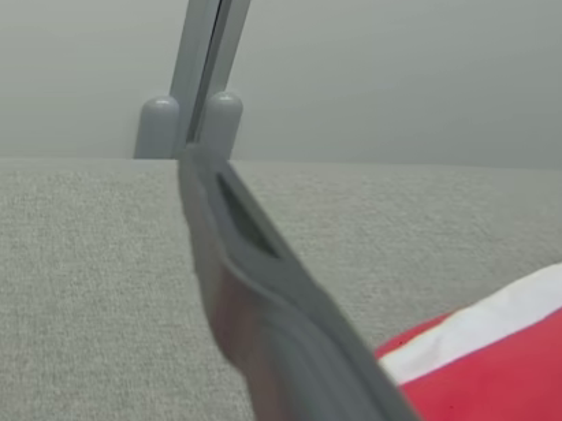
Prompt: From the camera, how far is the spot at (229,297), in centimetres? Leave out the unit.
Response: 8.6

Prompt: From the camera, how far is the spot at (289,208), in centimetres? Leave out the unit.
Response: 39.6

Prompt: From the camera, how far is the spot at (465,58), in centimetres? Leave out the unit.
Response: 77.0

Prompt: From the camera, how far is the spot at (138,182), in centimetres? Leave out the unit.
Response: 38.4

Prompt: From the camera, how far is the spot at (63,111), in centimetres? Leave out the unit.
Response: 64.9

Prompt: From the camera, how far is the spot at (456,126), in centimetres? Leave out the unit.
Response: 83.3

